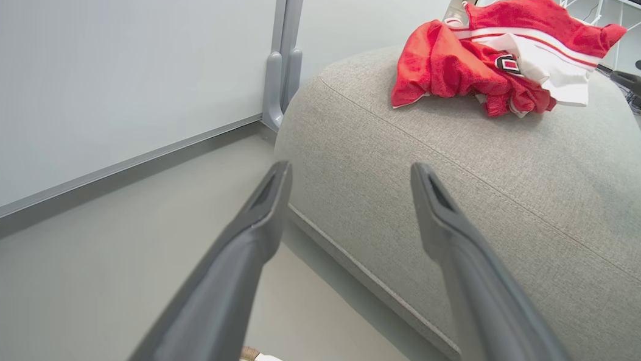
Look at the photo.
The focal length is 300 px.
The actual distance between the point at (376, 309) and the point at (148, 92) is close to 54.9 centimeters.
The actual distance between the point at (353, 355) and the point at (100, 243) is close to 45.4 centimeters.
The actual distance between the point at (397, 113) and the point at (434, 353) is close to 41.3 centimeters.
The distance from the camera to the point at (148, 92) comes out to 51.6 centimeters.
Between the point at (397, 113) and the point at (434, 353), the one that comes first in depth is the point at (397, 113).
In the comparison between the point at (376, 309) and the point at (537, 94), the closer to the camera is the point at (537, 94).
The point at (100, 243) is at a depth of 52.2 centimeters.
